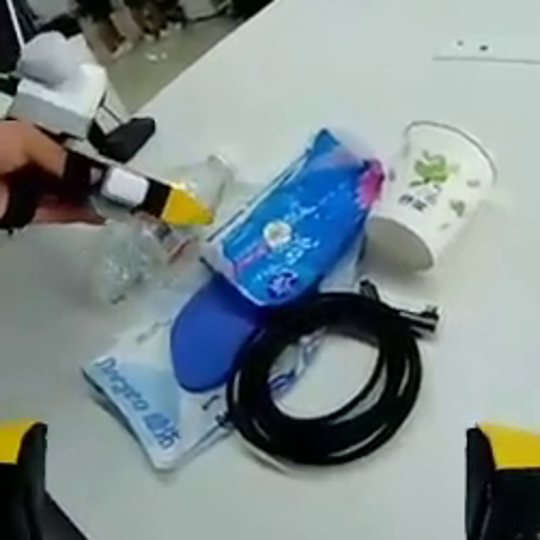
[request] From the camera's view, the small blue packet seen at (302, 222) is not on which side of the paper cup: right or left?
[reply] right
[request] In image coordinates where x increases rightward, what sign, positive or negative, does the horizontal displacement from the paper cup to the small blue packet seen at (302, 222) have?
[reply] negative
